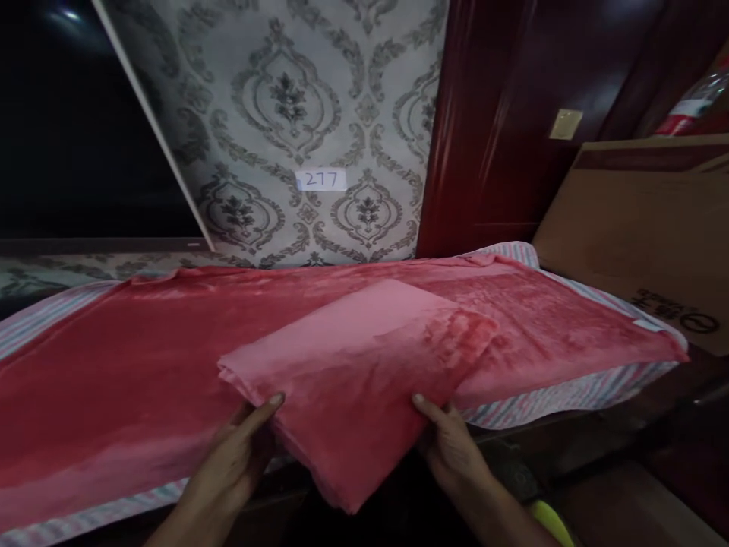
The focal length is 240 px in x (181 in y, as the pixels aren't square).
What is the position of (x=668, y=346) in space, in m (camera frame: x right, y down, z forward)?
(0.675, 0.212, 0.464)

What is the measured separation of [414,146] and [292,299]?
622 mm

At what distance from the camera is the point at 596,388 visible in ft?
1.918

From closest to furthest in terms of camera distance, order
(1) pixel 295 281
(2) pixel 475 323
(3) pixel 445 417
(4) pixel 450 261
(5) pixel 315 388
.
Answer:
(3) pixel 445 417 → (5) pixel 315 388 → (2) pixel 475 323 → (1) pixel 295 281 → (4) pixel 450 261

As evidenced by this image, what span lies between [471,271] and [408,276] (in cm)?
21.9

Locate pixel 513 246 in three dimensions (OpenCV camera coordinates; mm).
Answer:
(602, -141, 912)

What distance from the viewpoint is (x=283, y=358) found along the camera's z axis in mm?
364

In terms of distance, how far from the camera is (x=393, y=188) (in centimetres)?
71.8

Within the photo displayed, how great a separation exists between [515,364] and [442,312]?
17.6 centimetres

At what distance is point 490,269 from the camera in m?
0.779

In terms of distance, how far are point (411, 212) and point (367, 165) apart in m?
0.218

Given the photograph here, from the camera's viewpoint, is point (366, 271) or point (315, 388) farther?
point (366, 271)

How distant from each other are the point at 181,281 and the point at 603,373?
1177 millimetres

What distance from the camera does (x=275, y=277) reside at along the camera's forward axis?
75.3 centimetres

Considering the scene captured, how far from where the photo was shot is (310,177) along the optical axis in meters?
0.669

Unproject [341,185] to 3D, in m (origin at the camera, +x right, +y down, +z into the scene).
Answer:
(-0.059, -0.322, 0.689)

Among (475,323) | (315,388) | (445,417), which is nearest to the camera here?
(445,417)

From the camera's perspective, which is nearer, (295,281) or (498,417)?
(498,417)

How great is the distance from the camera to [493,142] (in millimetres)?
650

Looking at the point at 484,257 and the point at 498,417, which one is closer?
the point at 498,417

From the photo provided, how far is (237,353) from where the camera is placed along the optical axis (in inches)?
15.64

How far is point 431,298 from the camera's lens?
1.725 ft

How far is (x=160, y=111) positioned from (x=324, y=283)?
22.41 inches
